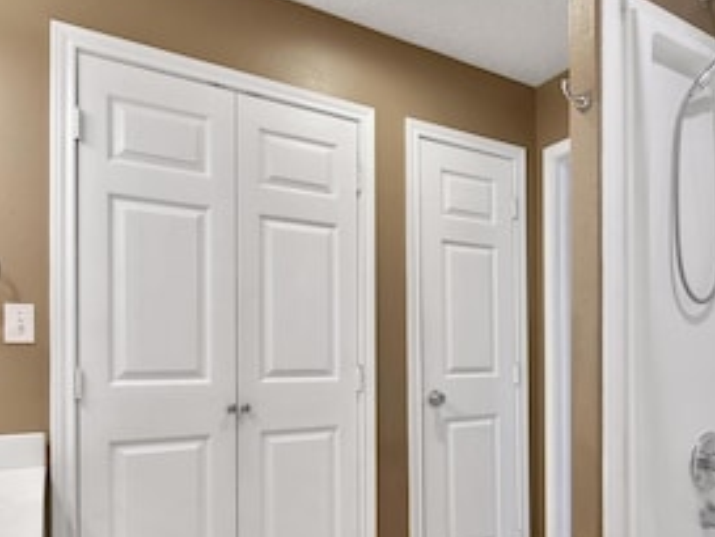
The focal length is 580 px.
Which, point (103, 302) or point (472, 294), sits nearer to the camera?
point (103, 302)

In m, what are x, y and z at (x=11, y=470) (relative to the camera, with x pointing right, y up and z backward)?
(-0.92, -0.59, -1.85)

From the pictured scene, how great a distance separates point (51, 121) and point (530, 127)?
1925mm

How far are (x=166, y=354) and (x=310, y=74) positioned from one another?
118cm

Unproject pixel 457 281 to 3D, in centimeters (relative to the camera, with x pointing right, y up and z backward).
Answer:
(48, -7, -257)

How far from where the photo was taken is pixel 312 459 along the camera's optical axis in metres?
2.23

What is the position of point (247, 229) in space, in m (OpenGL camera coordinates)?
(-0.34, 0.11, -2.26)

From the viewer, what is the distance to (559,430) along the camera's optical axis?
8.52ft

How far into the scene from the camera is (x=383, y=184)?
8.23ft

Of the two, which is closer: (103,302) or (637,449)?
(637,449)

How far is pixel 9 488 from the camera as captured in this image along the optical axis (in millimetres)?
1624

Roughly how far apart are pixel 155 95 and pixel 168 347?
2.70ft

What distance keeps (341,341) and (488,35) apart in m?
1.41

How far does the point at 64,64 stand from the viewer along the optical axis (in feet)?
7.01

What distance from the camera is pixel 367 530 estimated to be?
224cm

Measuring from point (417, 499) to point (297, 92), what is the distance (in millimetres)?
1673

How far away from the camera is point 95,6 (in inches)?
87.4

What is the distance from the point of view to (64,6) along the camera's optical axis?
2183mm

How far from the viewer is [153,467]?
2030 millimetres

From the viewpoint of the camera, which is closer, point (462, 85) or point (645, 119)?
point (645, 119)

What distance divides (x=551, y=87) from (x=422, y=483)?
1.96m

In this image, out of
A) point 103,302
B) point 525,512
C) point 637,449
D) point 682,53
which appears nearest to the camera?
point 637,449

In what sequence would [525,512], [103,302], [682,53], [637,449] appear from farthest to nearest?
[525,512], [103,302], [682,53], [637,449]
